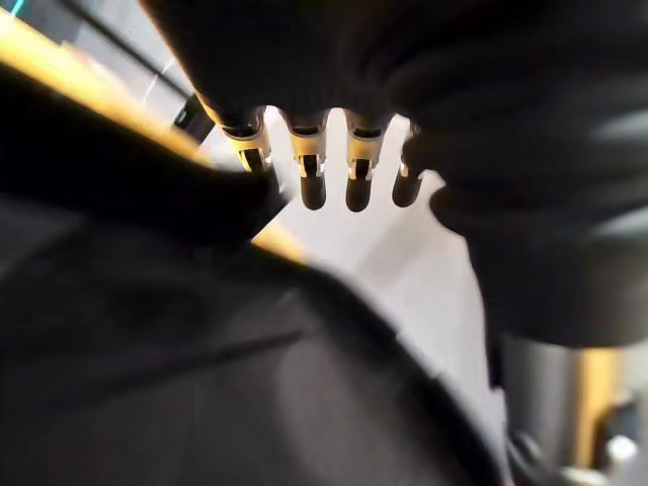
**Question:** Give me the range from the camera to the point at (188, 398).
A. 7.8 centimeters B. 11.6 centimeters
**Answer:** B

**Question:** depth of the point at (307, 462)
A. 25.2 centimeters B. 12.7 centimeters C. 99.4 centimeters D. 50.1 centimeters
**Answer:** B

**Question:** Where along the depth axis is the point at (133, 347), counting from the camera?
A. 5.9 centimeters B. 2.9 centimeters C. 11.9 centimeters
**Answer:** C

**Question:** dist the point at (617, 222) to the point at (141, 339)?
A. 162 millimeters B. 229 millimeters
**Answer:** A

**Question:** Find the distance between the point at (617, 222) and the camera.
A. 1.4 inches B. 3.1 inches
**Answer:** B

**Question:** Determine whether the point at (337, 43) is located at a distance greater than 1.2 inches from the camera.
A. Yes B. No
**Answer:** A

